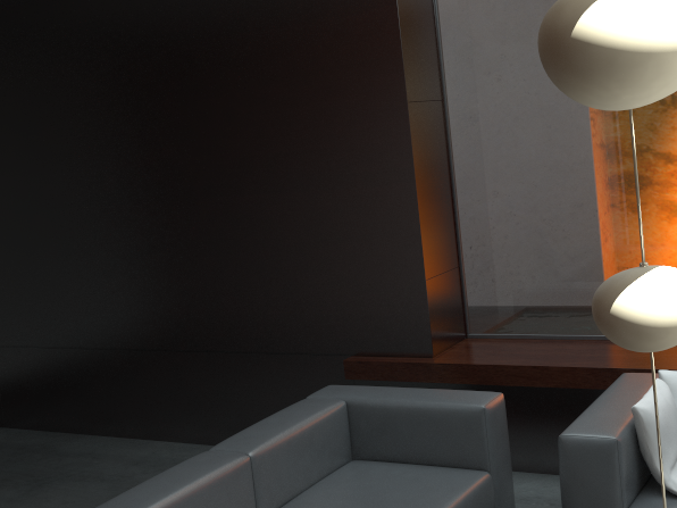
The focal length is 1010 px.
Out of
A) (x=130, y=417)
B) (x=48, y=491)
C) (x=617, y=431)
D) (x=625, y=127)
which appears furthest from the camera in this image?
(x=130, y=417)

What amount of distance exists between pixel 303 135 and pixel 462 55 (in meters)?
1.01

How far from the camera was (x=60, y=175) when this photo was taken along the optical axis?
6.70m

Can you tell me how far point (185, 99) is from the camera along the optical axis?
6070 mm

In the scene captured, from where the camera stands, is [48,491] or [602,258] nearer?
[602,258]

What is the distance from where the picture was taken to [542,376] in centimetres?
509

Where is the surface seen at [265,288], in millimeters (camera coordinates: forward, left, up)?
(5989, 434, -200)

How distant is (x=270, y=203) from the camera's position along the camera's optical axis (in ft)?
19.3

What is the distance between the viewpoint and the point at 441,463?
443 centimetres

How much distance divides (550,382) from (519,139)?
136 cm

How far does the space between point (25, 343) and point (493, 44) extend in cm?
388

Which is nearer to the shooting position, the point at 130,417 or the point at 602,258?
the point at 602,258

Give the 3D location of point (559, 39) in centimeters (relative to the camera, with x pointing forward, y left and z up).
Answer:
(67, -15, 14)

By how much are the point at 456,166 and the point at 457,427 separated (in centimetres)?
189

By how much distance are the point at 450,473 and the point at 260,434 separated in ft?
2.70

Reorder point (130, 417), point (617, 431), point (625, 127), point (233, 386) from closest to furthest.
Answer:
point (617, 431), point (625, 127), point (233, 386), point (130, 417)

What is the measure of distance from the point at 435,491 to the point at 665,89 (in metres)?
3.61

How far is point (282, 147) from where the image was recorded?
18.9ft

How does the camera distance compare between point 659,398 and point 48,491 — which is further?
point 48,491

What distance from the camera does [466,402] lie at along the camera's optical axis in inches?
171

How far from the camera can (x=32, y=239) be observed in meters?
6.93

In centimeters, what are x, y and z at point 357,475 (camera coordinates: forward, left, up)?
(439, -8, -95)

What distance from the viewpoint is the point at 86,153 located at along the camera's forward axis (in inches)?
258
